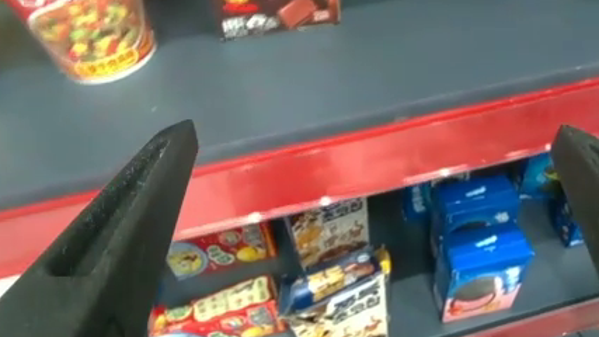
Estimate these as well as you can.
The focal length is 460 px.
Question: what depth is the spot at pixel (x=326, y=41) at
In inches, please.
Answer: roughly 12.9 inches

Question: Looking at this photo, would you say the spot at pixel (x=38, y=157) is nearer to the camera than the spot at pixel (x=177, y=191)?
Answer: no

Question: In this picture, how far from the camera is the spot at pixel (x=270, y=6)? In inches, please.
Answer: roughly 12.7 inches

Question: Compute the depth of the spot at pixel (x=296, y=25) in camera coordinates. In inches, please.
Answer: roughly 13.3 inches

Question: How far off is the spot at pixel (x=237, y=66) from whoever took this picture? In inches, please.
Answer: roughly 12.6 inches

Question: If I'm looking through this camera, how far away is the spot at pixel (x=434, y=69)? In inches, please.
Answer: roughly 11.6 inches

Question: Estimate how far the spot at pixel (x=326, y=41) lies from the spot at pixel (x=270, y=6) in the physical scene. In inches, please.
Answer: roughly 1.8 inches

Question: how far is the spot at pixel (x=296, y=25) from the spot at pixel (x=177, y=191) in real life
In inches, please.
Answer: roughly 9.8 inches

